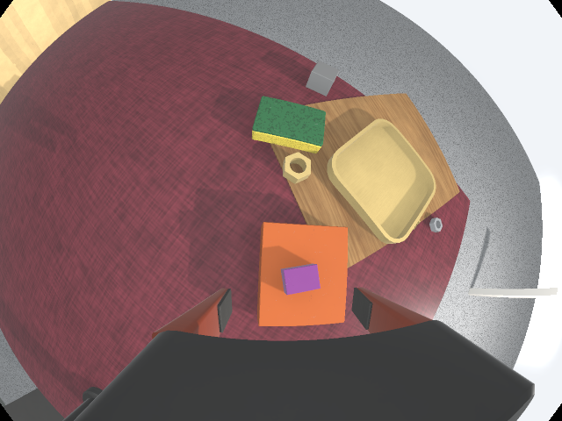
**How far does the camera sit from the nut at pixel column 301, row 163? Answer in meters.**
Roughly 0.317 m from the viewpoint.

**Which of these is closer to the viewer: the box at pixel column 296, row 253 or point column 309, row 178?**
the box at pixel column 296, row 253

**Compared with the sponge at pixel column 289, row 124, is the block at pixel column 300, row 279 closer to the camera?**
Yes

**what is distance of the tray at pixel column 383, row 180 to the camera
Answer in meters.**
The depth is 0.343 m.

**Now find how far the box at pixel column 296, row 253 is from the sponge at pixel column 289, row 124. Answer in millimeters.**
I get 187 mm.

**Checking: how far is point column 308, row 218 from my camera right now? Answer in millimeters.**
Point column 308, row 218 sits about 309 mm away.

